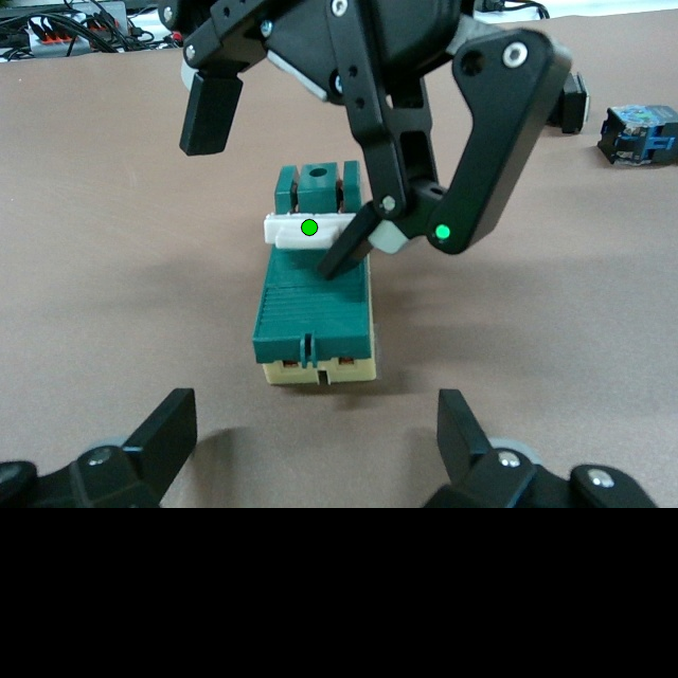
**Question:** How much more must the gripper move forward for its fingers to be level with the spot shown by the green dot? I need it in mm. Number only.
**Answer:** 7

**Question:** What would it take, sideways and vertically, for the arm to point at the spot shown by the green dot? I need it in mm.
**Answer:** 3 to the left / 75 up

